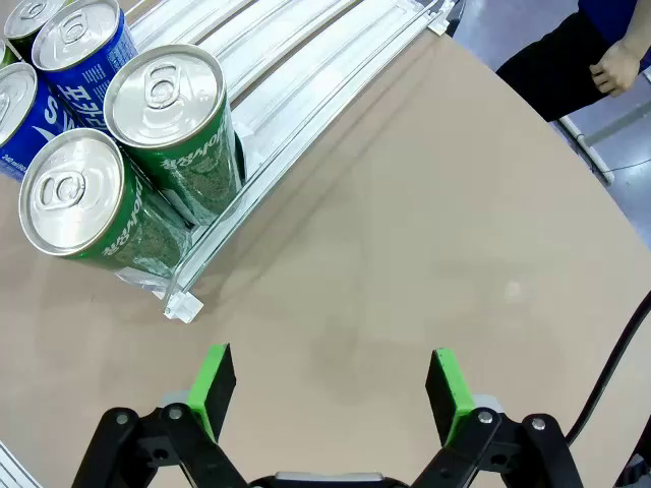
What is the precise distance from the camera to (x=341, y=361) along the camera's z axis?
0.852 ft

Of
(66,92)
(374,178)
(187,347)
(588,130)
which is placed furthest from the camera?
(588,130)

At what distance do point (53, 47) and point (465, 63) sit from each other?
35.3cm

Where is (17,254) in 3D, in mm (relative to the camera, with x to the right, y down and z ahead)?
(-261, 2, 233)

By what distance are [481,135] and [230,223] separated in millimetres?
237

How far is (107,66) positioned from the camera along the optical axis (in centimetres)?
13.9

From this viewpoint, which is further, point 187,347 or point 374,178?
point 374,178

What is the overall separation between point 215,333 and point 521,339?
0.25 m

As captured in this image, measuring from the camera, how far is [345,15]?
30.6 cm

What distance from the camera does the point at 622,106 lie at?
1551 millimetres

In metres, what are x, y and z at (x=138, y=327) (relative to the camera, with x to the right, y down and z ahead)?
(-0.137, 0.056, 0.242)

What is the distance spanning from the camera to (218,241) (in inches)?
9.98

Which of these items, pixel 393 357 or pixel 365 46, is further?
pixel 365 46

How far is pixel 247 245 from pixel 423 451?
21.4cm

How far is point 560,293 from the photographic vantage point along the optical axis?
0.975 ft

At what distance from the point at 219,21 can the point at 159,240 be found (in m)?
0.24

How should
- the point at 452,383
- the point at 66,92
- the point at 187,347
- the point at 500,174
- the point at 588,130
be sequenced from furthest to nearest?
the point at 588,130 → the point at 500,174 → the point at 187,347 → the point at 66,92 → the point at 452,383

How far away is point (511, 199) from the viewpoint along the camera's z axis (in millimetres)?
302

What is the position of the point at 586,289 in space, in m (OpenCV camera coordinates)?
(0.266, 0.037, 0.303)

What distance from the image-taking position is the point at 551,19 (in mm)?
1629

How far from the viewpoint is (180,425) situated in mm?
88

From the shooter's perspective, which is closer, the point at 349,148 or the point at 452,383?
the point at 452,383

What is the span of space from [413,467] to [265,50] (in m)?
0.37
